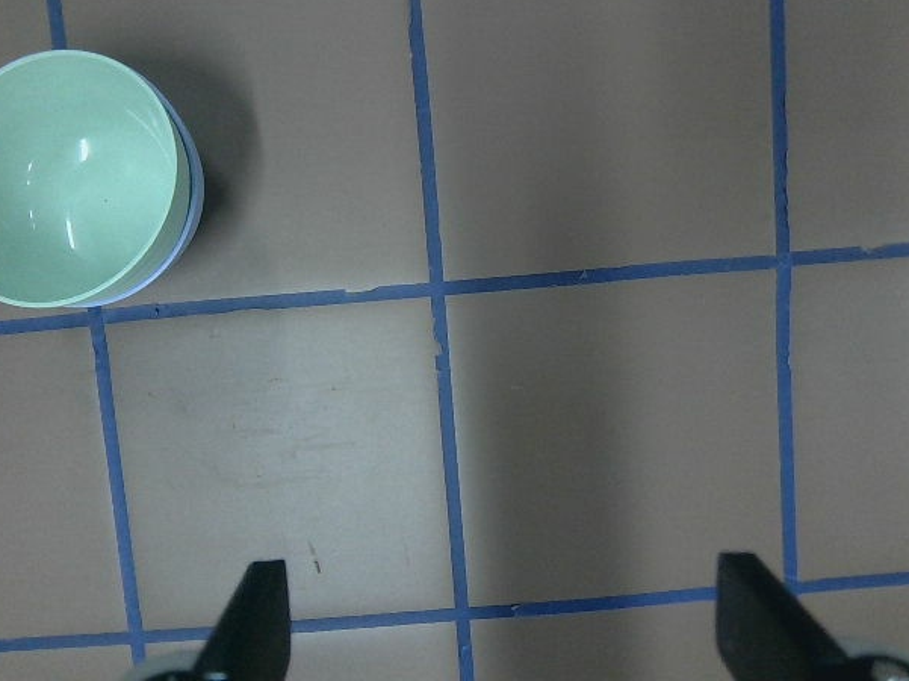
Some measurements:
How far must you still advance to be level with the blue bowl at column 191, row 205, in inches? Approximately 10.9 inches.
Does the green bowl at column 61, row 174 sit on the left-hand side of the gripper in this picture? Yes.
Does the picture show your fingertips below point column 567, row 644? No.
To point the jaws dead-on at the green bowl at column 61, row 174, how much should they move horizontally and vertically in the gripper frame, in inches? 10.6 inches to the left, 4.8 inches up.
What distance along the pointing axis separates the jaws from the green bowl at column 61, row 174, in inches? Approximately 12.7 inches.
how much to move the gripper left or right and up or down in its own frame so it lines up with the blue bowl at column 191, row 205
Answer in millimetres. 166 millimetres to the left, 99 millimetres up.
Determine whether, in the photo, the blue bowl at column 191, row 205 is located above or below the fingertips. Above.
